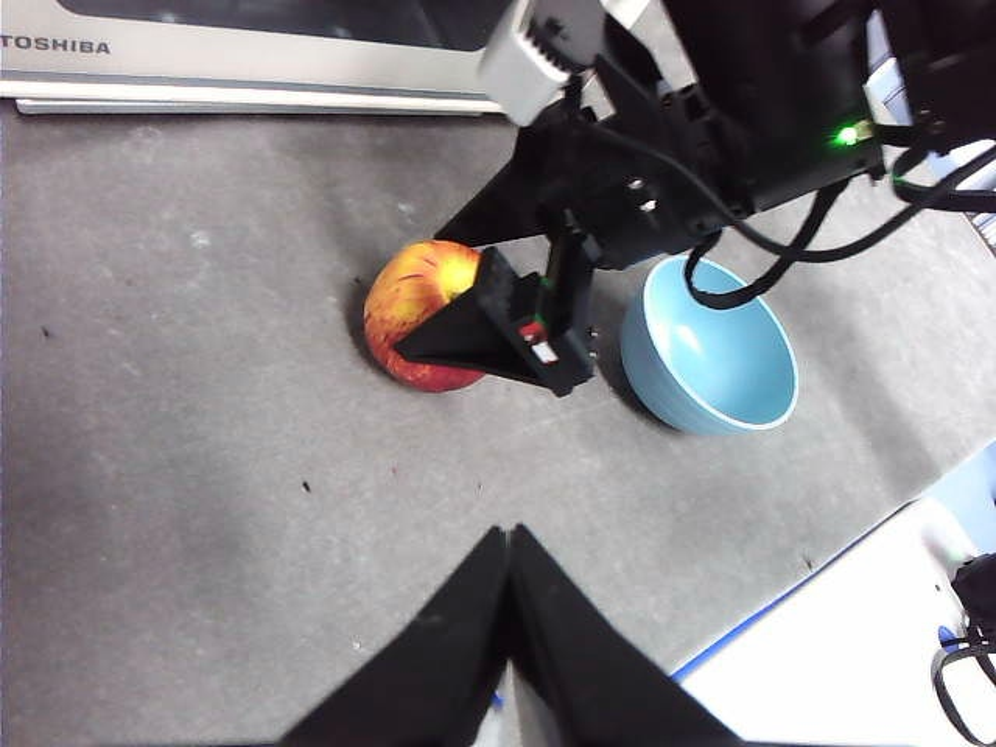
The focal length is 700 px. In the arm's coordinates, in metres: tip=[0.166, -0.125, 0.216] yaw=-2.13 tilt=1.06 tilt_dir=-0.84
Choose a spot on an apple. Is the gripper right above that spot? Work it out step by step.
Apple: pixel (419, 294)
Where the gripper would land: (281, 738)
Error right in the image ≈ 0.016 m
Error up in the image ≈ 0.173 m
Image right, in the arm's axes = (cos(yaw), sin(yaw)) = (cos(-2.13), sin(-2.13)) = (-0.531, -0.848)
Image up, in the arm's axes = (-sin(yaw), cos(yaw)) = (0.848, -0.531)
Move = error right × image right + error up × image up = 0.016 × (-0.531, -0.848) + 0.173 × (0.848, -0.531) = (0.138, -0.105) m
New position = tip + move = (0.166, -0.125) + (0.138, -0.105) = (0.304, -0.230) m
Distance to move = √(0.138² + (-0.105)²) = 0.173 m
Lined up (within 0.02 m)? 0.173 ≥ 0.02, so no
